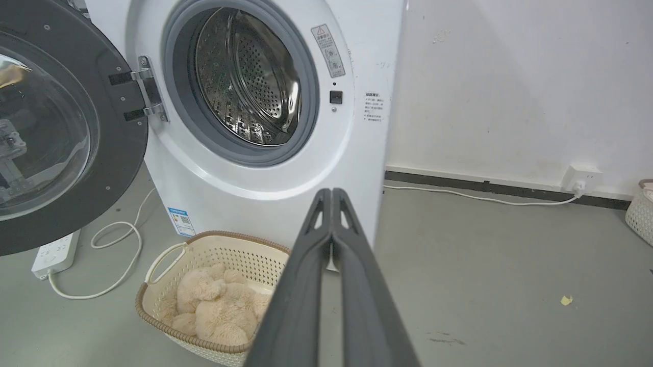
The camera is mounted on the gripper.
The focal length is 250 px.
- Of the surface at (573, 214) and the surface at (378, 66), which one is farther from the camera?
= surface at (573, 214)
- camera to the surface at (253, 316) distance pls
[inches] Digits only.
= 21.2
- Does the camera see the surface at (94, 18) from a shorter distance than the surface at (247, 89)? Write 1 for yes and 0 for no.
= 1
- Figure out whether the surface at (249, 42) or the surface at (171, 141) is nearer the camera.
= surface at (171, 141)
